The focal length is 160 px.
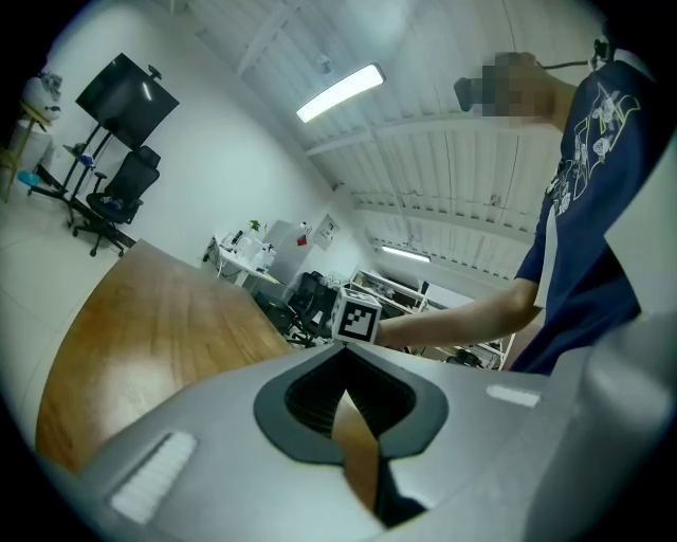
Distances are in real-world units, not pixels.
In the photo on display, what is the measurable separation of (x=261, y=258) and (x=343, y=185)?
257.9cm

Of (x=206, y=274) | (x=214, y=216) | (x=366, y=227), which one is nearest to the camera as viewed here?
(x=206, y=274)

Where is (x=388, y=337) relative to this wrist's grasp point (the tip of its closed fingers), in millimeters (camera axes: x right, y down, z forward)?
(81, 79, 172)

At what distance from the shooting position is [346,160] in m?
2.494

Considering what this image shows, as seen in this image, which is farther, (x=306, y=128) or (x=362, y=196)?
(x=362, y=196)

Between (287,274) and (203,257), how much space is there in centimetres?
129.0

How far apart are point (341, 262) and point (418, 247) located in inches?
79.60

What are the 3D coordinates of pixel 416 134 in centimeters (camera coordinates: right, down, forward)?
(89.1, -159.1, 149.1)

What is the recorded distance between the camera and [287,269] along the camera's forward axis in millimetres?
2388

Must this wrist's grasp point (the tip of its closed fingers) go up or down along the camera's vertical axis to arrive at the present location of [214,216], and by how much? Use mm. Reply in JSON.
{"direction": "up", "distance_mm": 767}

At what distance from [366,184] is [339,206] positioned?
2.519 feet

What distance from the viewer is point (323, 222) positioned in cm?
316.0

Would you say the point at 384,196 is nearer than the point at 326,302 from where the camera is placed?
No

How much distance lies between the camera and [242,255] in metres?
1.408

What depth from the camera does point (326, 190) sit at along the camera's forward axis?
122.19 inches

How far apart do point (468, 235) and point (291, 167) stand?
3384 millimetres

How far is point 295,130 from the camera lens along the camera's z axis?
7.265 ft

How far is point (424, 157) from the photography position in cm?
170.0

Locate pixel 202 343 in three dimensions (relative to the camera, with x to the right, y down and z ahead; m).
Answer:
(-0.325, 0.178, 0.282)

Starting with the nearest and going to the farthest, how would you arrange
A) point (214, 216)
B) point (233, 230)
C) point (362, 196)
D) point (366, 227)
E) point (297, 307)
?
point (214, 216), point (233, 230), point (297, 307), point (362, 196), point (366, 227)

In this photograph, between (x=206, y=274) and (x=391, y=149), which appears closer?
(x=206, y=274)

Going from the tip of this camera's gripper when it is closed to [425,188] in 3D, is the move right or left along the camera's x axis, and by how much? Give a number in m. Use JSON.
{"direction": "right", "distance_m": 1.290}

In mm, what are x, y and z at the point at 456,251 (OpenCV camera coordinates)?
(2524, -351, 3084)

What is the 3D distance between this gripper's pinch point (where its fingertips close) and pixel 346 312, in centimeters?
12.7

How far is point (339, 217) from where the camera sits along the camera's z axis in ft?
11.254

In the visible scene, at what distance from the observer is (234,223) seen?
208.0 centimetres

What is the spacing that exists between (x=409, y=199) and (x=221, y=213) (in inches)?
118.50
